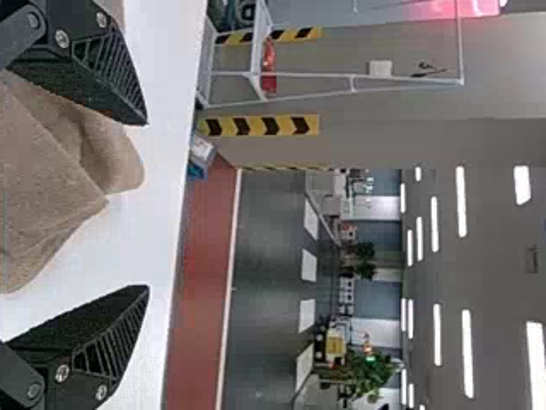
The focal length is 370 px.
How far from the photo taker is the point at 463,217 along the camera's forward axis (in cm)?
590.9

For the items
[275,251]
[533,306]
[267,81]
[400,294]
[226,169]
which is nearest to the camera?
[267,81]

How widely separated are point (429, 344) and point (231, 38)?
8.274 m

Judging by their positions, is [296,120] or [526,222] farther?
[526,222]

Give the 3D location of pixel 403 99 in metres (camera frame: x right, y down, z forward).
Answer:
(0.757, -0.609, 2.110)

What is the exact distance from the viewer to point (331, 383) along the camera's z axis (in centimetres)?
829.1

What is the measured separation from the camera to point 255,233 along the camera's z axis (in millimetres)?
3798

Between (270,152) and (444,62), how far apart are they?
1250mm

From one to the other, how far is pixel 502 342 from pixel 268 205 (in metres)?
3.155

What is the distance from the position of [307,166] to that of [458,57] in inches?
50.53

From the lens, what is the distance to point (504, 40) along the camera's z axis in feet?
6.722

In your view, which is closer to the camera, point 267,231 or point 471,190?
point 267,231

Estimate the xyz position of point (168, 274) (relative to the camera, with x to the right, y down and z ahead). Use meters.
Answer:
(-0.152, 0.100, 0.544)

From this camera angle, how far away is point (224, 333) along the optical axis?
298.7 centimetres

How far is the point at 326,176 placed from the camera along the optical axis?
7122mm

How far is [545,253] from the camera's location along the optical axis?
3207 millimetres

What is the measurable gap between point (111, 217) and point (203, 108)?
2.093 metres

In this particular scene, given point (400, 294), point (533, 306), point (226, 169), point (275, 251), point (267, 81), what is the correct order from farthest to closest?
point (400, 294) > point (275, 251) > point (533, 306) > point (226, 169) > point (267, 81)

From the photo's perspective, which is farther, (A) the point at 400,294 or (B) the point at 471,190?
(A) the point at 400,294

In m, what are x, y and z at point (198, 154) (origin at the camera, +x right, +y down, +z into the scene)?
(-0.436, -0.297, 2.207)

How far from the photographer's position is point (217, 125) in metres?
2.390

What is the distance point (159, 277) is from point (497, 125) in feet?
7.046

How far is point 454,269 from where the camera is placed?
6.442 meters
